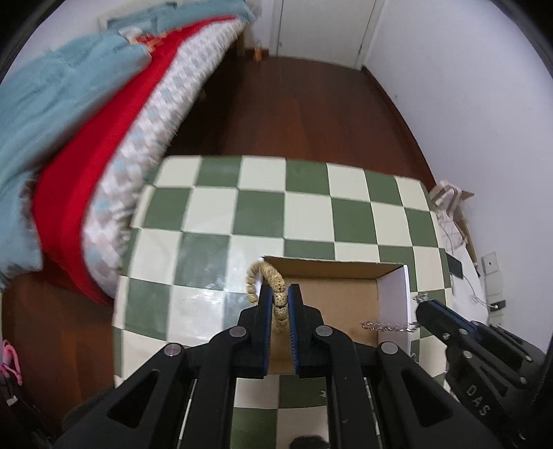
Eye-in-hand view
I want to know how far the spot at pixel [290, 392] is from the camera.
Answer:
221 mm.
How far is the spot at pixel [331, 133] from where the picture was taken?
Answer:
1070 mm.
How far is the spot at pixel [421, 360] from me, looking through this camera?
Answer:
244 mm.
For this image, is the spot at pixel [281, 251] less than 130 mm away from the camera?
Answer:
No.
Of the spot at pixel [280, 85] and the spot at pixel [158, 247], is the latter farther from the camera?
Answer:
No.
the depth at the spot at pixel [195, 229]?
Answer:
299 mm.
